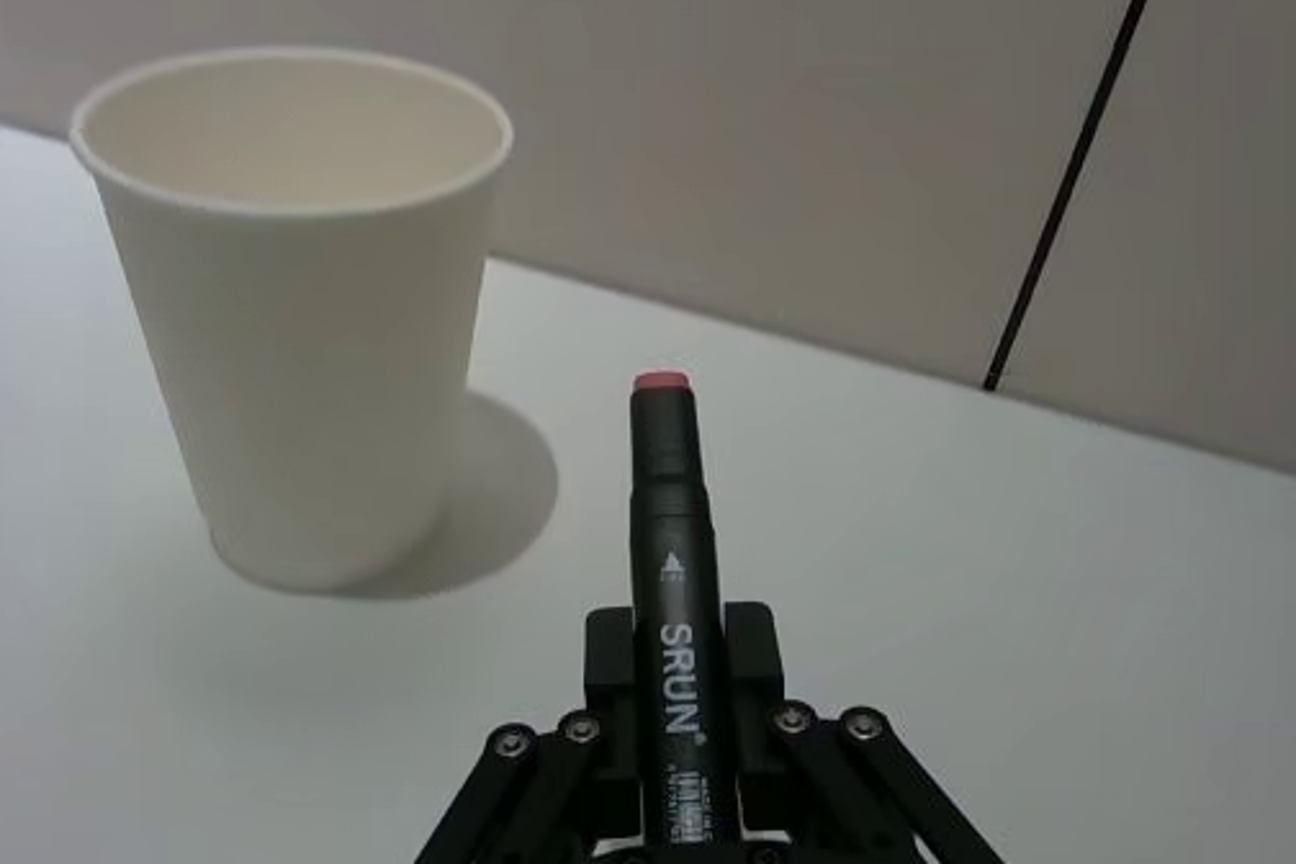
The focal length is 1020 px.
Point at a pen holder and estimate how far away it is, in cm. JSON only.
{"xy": [315, 335], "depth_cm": 21.8}
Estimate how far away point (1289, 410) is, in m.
0.350
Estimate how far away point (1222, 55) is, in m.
0.294
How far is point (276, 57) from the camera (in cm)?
25.1
